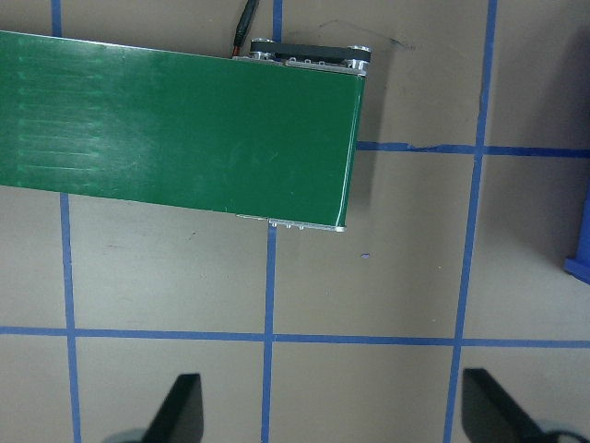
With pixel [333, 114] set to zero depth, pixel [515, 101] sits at 7 cm.
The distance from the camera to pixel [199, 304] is 53 cm.
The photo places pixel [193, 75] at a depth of 41 cm.
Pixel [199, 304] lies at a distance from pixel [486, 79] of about 43 cm.
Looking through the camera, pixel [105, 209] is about 50 cm away.
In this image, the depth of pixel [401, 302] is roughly 53 cm.
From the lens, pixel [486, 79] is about 49 cm away.
